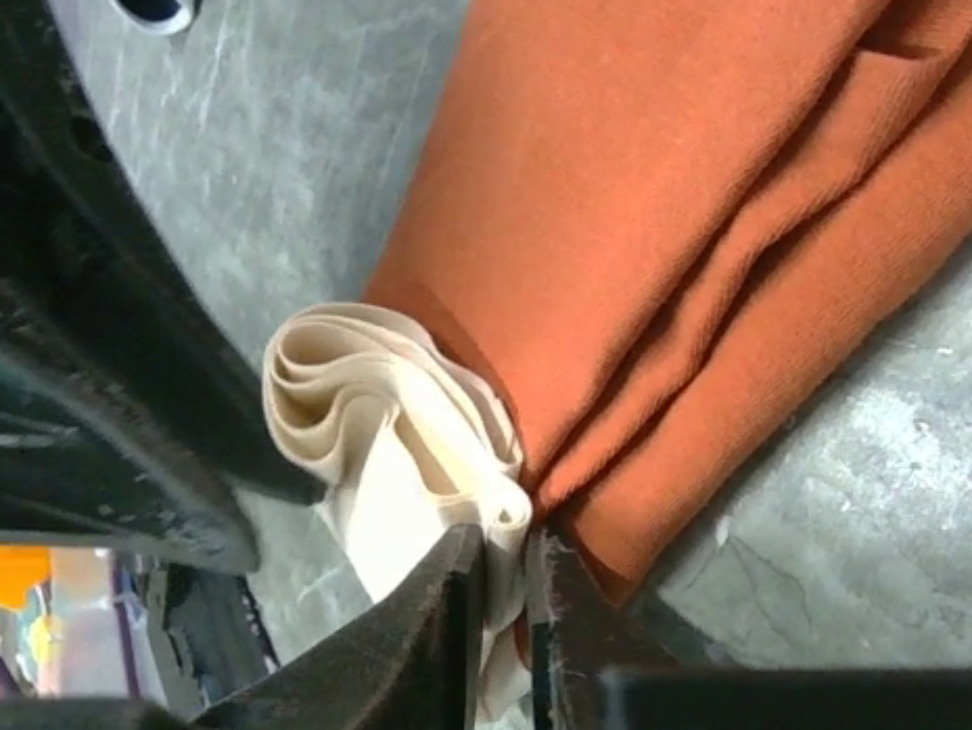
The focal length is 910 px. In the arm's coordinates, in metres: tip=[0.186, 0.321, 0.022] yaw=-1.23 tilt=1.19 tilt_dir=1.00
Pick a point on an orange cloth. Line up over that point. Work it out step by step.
Orange cloth: at (747, 113)
Where the gripper would land: (510, 546)
Error right in the picture ≈ 0.056 m
Error up in the picture ≈ 0.056 m
Picture right, in the arm's axes = (cos(yaw), sin(yaw)) = (cos(-1.23), sin(-1.23)) = (0.334, -0.942)
Picture up, in the arm's axes = (-sin(yaw), cos(yaw)) = (0.942, 0.334)
Move = error right · picture right + error up · picture up = 0.056 · (0.334, -0.942) + 0.056 · (0.942, 0.334) = (0.071, -0.034) m
Goal = tip + move = (0.186, 0.321) + (0.071, -0.034) = (0.257, 0.287) m
Distance to move = √(0.071² + (-0.034)²) = 0.079 m
Lined up before the move (within 0.02 m)? 0.079 ≥ 0.02, so no
